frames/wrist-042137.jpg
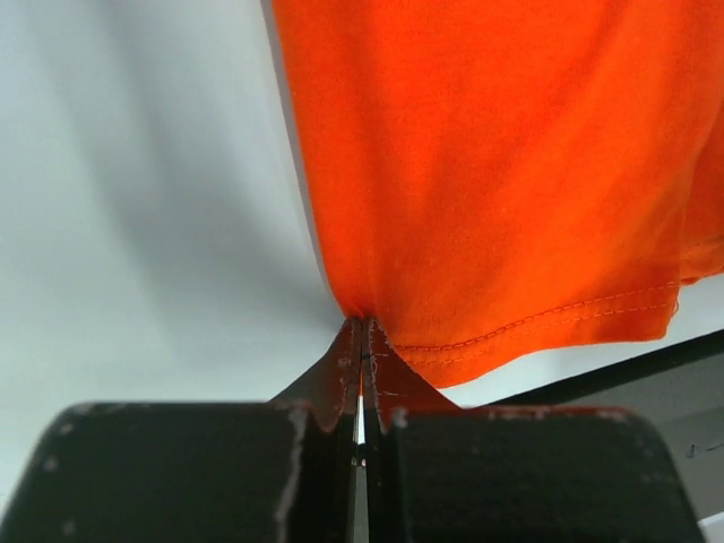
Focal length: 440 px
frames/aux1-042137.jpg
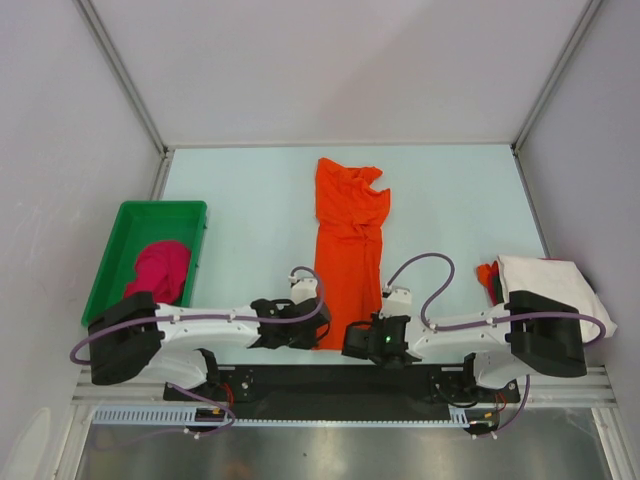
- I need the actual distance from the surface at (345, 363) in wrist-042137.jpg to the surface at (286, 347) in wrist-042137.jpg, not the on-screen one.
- approximately 5.0 cm
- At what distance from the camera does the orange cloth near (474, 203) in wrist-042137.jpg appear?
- approximately 13.6 cm
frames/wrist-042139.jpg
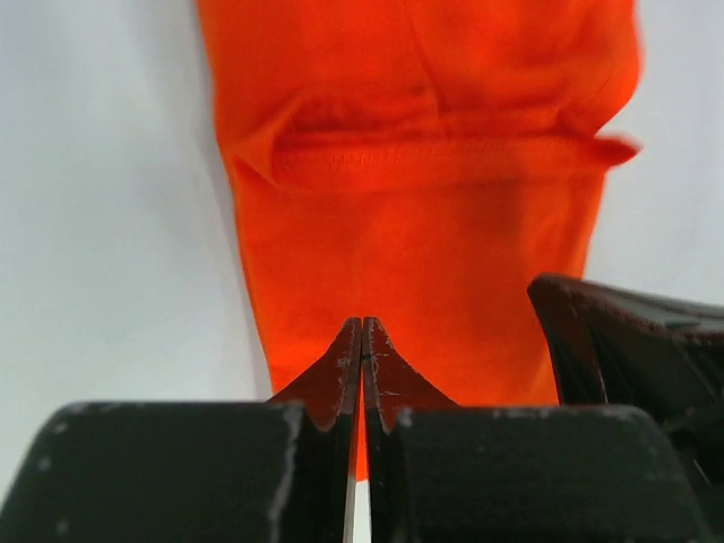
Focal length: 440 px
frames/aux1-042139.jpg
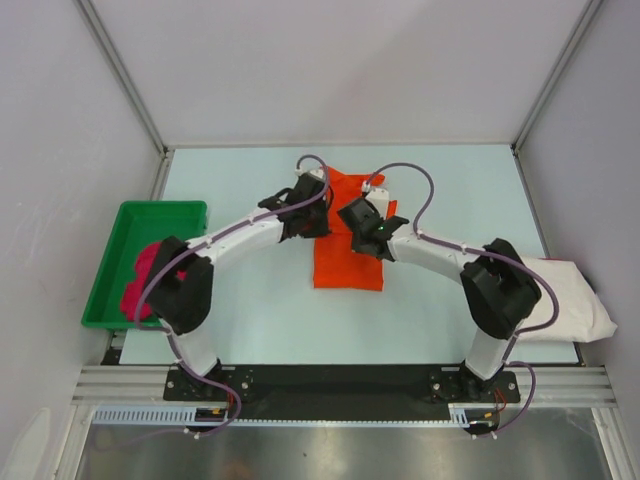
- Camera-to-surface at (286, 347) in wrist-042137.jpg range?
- approximately 14.8 cm
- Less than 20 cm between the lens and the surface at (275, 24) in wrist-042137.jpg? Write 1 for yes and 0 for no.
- 1
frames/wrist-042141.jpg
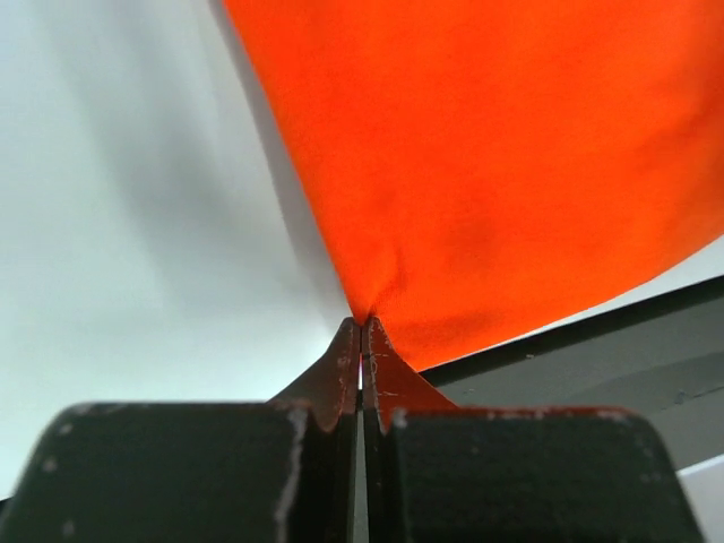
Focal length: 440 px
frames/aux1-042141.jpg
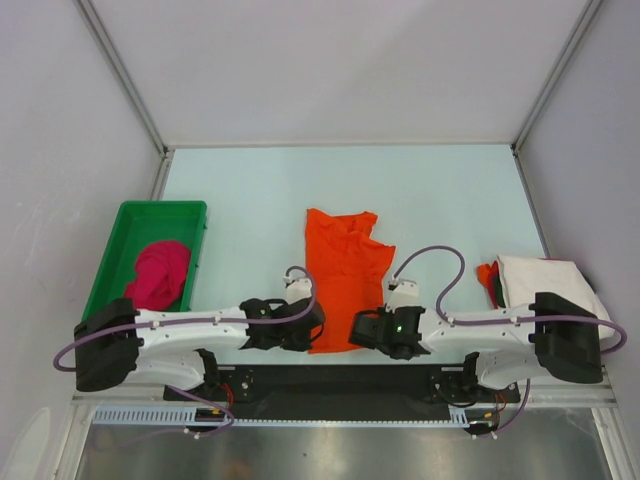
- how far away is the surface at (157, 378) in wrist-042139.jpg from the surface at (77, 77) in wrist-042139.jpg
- approximately 14.3 cm
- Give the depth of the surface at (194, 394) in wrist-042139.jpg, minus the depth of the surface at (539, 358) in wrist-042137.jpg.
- 5.4 cm
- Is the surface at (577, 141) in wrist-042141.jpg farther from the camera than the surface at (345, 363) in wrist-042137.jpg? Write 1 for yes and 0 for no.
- 1
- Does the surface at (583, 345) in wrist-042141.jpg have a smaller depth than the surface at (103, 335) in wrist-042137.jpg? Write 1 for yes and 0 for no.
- 0
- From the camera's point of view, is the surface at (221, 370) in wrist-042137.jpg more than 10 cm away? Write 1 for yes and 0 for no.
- 1
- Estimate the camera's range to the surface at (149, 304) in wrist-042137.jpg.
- approximately 13.2 cm
